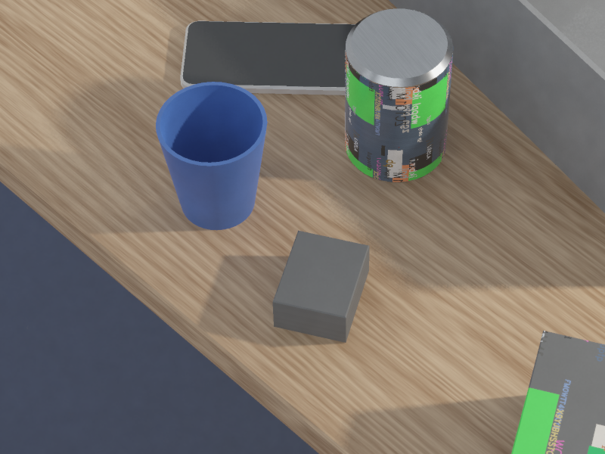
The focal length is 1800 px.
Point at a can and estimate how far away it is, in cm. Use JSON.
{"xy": [397, 94], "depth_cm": 121.8}
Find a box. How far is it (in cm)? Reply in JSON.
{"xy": [321, 286], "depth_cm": 120.4}
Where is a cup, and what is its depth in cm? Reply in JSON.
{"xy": [212, 138], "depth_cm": 127.8}
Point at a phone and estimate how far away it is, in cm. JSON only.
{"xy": [267, 56], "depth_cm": 136.5}
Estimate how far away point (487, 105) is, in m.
1.342
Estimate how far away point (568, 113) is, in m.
1.255
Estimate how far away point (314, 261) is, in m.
1.217
